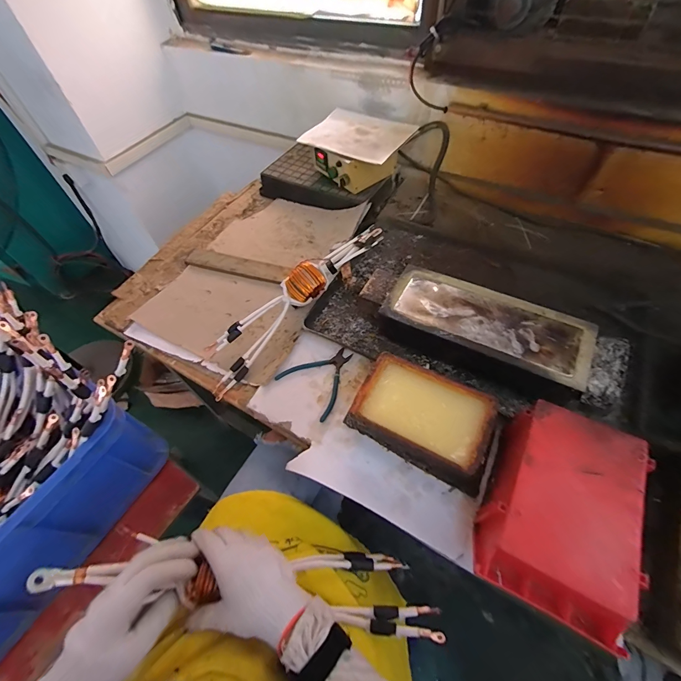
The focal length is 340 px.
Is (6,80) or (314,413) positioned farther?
(6,80)

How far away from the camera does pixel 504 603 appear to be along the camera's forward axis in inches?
42.60

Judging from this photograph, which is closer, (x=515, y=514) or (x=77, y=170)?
(x=515, y=514)

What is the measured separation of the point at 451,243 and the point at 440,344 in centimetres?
31.6

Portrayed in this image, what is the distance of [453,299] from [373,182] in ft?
1.554

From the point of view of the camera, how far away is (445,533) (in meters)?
0.492

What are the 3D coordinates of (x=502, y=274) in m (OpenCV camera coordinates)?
(0.365, -0.148, 0.773)

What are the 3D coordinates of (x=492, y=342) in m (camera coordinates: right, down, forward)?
(0.255, 0.004, 0.576)

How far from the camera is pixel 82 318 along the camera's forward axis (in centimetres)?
219.0

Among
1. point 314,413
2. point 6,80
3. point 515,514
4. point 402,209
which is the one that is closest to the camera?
point 515,514

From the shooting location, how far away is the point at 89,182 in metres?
1.383

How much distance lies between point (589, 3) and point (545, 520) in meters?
0.911

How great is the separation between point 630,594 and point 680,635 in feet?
0.376

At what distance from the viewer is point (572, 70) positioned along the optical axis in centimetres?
68.9

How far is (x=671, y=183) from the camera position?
0.748 m

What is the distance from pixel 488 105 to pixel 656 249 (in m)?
0.522

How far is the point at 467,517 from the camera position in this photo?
0.503 metres

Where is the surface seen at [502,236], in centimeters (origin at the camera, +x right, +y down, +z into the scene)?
(40.8, -26.2, 86.5)

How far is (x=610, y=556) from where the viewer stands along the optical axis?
37.4 centimetres

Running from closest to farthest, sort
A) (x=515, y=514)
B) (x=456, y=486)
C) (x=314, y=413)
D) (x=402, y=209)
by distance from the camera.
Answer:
(x=515, y=514), (x=456, y=486), (x=314, y=413), (x=402, y=209)

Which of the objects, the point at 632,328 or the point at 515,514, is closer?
the point at 515,514

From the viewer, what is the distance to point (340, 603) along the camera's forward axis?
18.30 inches

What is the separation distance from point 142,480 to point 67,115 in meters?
1.440
